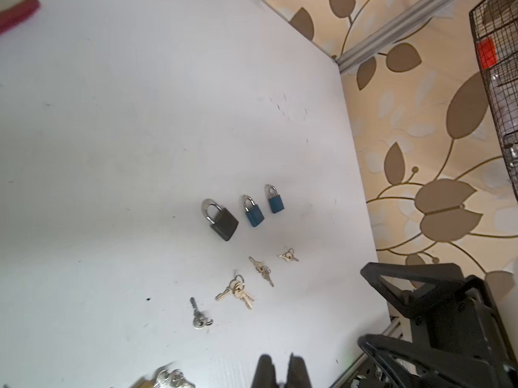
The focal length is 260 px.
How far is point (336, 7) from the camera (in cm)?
62.5
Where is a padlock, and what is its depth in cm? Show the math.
Location: (253, 211)
Edge pixels: (244, 195), (259, 224)
Apparent size = √((259 − 244)² + (224 − 195)²) = 33 px
Physical size ≈ 4.6 cm
Depth = focal length × physical size / apparent size = 260 × 4.6 / 33 = 36.2 cm
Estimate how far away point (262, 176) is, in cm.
43.0
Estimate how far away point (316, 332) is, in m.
0.455
